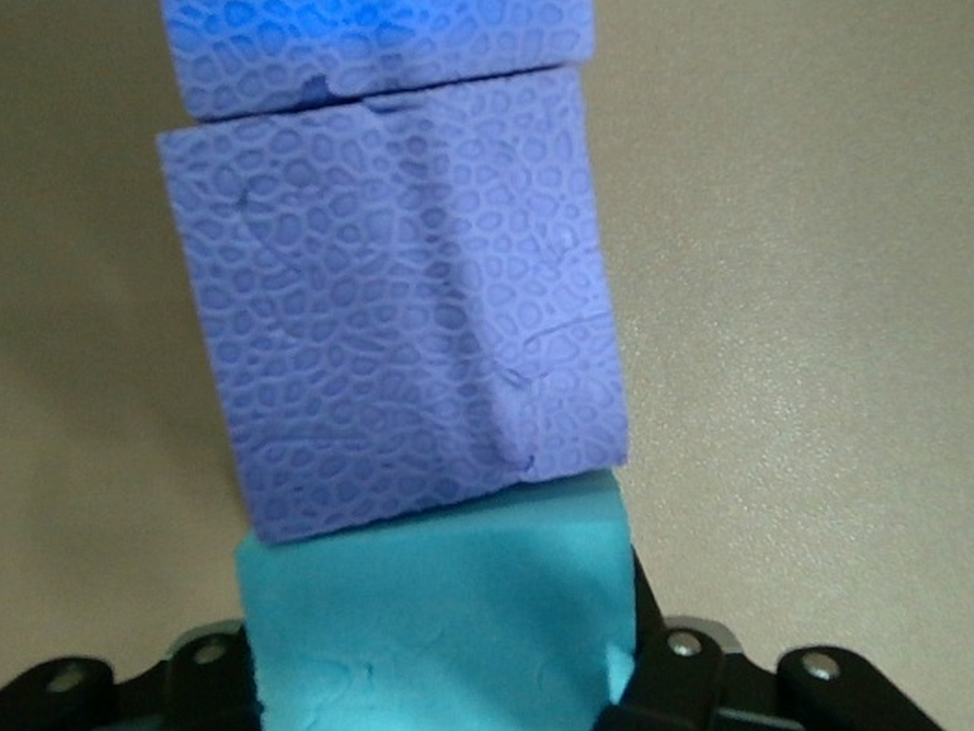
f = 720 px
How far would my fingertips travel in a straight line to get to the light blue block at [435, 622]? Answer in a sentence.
The gap between the jaw tips and the light blue block at [435, 622] is about 50 mm.

